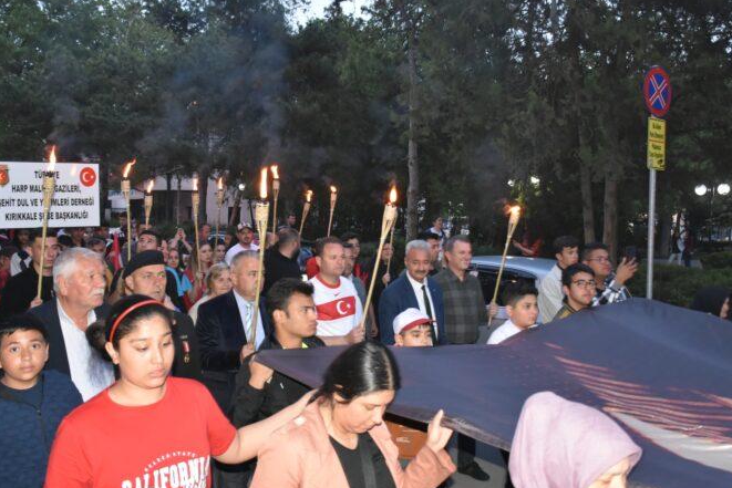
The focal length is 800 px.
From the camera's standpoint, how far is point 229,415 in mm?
4758

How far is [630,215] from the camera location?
28.1 meters

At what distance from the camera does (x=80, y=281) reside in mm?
4563

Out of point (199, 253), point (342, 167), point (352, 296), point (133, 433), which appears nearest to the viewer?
point (133, 433)

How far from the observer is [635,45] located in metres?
13.9

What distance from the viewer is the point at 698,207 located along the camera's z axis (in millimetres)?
38654

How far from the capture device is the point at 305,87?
105 feet

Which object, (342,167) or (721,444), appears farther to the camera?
(342,167)

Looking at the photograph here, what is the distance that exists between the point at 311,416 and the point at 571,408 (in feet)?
2.98

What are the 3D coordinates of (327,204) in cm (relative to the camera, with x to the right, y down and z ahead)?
(-173, -178, 3565)

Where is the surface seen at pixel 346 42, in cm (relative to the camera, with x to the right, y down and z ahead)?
(-81, -827, 3271)

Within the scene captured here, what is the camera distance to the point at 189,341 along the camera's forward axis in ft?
15.7

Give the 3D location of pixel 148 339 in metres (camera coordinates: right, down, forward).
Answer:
(-0.78, 0.34, 2.89)

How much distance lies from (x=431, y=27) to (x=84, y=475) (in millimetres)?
16007

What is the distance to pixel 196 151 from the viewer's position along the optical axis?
32906 millimetres

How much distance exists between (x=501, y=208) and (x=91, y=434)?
941 inches

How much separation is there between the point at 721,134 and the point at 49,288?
42.1ft

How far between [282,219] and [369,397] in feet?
130

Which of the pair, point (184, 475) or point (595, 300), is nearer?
point (184, 475)

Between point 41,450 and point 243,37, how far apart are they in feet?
104

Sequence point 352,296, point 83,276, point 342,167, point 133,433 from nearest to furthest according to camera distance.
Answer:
point 133,433 < point 83,276 < point 352,296 < point 342,167

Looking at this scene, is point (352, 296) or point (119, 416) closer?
point (119, 416)

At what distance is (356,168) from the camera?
32707mm
